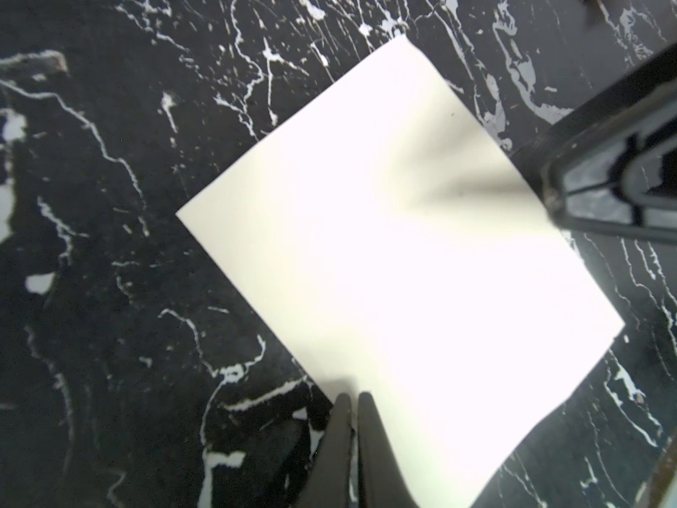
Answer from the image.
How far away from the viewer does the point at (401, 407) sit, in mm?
Roughly 104 mm from the viewpoint.

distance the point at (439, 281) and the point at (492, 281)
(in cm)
2.6 cm or so.

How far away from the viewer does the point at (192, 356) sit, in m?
Somewhere near 0.091 m.

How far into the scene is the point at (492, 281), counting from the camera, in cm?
I'd estimate 11.9 cm.

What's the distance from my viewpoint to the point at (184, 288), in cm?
Around 9.4 cm.

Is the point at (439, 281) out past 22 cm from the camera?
nope

